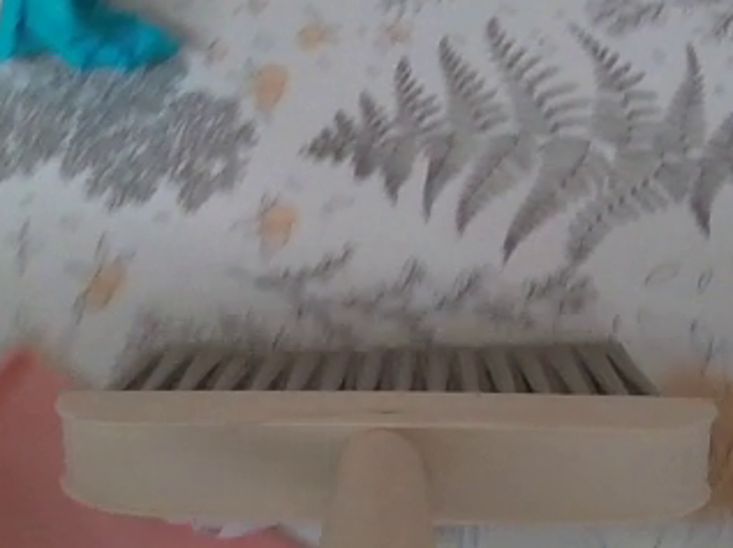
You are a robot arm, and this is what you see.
At what distance from the camera does the surface at 179,93 appear?
34.1 cm.

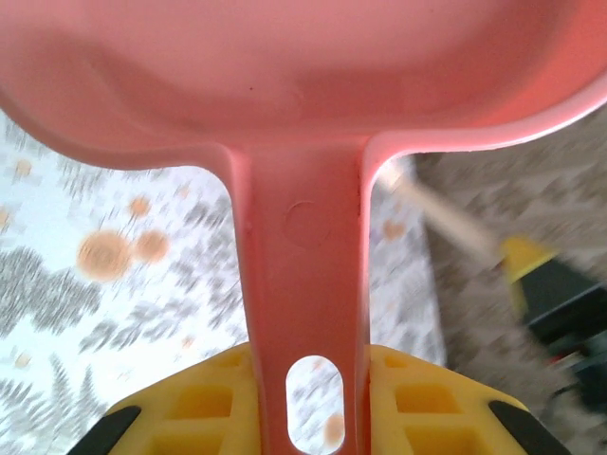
At what distance from the camera does the surface at 26,313 appear?
26.7 cm.

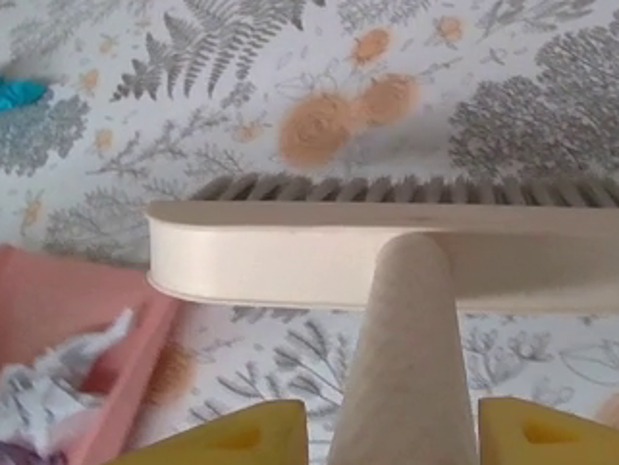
At what distance from the camera does the surface at 490,143 appear?
34.2 cm.

